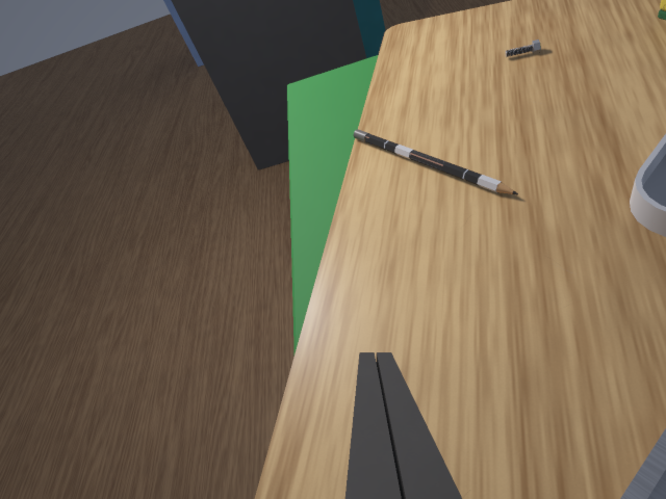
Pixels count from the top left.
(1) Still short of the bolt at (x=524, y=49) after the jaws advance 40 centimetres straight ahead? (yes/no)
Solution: No.
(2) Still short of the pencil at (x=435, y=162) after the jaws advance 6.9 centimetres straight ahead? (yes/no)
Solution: Yes.
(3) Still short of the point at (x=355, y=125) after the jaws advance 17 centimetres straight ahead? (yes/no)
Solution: Yes.
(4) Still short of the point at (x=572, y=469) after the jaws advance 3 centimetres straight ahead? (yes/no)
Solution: No.
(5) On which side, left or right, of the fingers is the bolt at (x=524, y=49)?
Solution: Right.
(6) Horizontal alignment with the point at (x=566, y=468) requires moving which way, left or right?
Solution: Right.
